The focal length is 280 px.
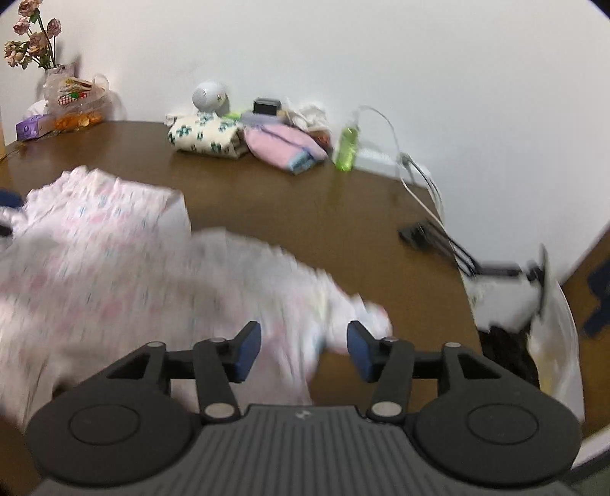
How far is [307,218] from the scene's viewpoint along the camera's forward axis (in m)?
0.39

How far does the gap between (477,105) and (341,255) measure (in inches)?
21.18

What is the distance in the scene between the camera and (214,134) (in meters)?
0.47

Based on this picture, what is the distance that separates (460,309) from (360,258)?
13.9 cm

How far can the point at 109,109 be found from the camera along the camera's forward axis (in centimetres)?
67.3

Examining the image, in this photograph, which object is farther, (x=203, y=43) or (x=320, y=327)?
(x=203, y=43)

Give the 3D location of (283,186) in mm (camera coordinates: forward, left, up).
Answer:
(452, 38, 123)

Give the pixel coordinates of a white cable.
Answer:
(411, 193)

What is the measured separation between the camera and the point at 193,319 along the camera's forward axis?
0.23m

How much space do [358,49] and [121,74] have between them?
0.71 meters

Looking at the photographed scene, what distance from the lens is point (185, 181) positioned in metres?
0.42

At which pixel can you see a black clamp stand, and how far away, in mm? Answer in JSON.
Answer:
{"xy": [438, 240], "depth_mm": 379}

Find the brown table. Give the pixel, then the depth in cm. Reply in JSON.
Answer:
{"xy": [305, 206], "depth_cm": 41.5}

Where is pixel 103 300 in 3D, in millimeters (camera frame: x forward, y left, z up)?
(220, 195, -37)

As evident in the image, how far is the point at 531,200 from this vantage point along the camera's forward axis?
59.1 centimetres

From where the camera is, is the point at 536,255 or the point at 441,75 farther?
the point at 536,255

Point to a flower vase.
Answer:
[49, 76]

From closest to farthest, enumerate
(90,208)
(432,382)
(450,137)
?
(432,382)
(90,208)
(450,137)

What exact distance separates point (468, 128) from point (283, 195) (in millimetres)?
491

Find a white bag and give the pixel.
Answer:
(559, 340)

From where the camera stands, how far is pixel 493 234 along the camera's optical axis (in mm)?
676

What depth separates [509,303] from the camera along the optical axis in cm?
77.5

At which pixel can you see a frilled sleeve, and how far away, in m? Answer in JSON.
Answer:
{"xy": [358, 309], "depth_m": 0.261}
